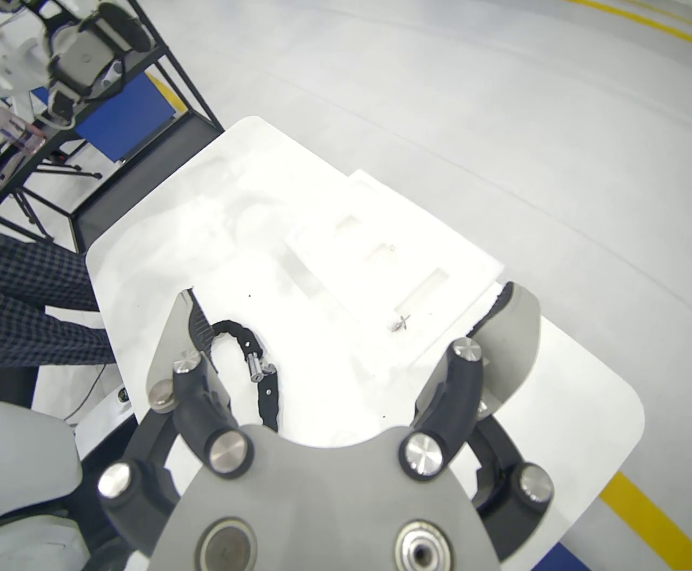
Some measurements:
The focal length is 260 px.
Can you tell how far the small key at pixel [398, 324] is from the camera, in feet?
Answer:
1.2 feet.
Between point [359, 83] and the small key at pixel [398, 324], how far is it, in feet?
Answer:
6.3 feet.
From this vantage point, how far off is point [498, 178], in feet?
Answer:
3.8 feet.
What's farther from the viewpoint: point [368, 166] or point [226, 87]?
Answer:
Point [226, 87].
